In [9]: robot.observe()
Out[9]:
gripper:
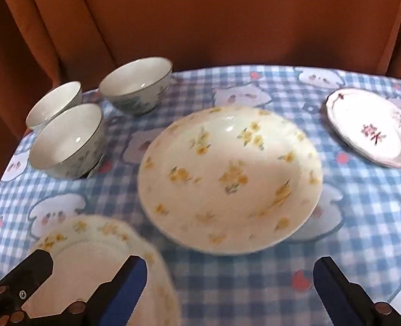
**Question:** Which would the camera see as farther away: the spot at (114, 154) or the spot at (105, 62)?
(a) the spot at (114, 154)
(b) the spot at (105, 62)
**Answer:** (b) the spot at (105, 62)

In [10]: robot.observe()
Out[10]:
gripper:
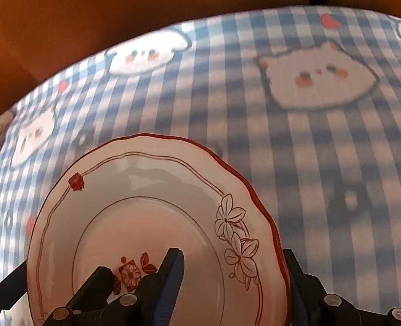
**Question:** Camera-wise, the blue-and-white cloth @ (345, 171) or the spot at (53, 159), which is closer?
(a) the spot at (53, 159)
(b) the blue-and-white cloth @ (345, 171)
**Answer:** (b) the blue-and-white cloth @ (345, 171)

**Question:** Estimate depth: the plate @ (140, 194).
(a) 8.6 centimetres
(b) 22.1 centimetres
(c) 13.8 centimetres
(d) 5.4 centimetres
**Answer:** (c) 13.8 centimetres

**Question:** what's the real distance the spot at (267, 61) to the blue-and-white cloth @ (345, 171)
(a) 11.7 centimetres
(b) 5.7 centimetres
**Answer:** (a) 11.7 centimetres

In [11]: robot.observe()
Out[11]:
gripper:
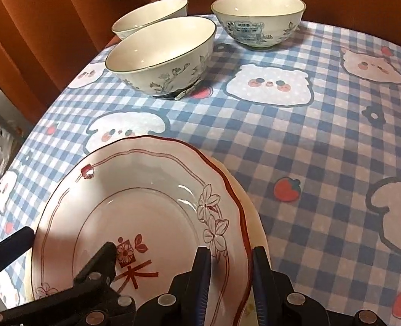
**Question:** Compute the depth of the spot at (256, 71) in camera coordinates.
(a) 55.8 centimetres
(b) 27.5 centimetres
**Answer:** (b) 27.5 centimetres

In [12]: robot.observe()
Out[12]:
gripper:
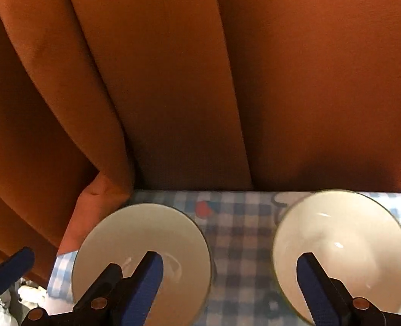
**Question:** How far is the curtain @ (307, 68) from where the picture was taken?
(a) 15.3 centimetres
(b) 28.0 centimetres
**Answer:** (a) 15.3 centimetres

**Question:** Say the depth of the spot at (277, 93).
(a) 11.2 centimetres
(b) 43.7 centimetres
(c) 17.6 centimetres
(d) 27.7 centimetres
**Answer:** (c) 17.6 centimetres

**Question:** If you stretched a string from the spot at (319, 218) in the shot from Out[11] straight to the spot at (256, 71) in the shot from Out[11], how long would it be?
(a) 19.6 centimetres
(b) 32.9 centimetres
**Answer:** (a) 19.6 centimetres

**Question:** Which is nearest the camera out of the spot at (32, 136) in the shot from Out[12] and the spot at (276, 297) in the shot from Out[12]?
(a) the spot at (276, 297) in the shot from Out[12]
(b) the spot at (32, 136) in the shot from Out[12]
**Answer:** (a) the spot at (276, 297) in the shot from Out[12]

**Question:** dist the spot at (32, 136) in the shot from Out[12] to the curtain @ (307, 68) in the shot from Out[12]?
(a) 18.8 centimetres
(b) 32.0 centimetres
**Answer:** (b) 32.0 centimetres

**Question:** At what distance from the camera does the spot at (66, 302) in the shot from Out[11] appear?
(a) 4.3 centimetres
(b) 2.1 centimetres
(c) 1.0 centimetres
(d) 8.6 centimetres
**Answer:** (d) 8.6 centimetres

